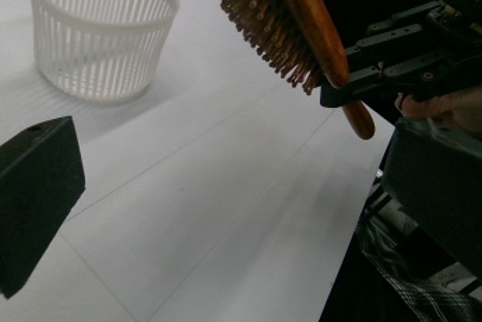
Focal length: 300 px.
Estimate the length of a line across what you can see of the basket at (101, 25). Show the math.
Actual span ≈ 11.6 cm
Edge pixels: (34, 44), (162, 44)
Span in pixels = 162 − 34 = 128 px
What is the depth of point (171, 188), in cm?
28.2
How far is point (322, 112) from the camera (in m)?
0.50
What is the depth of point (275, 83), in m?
0.49
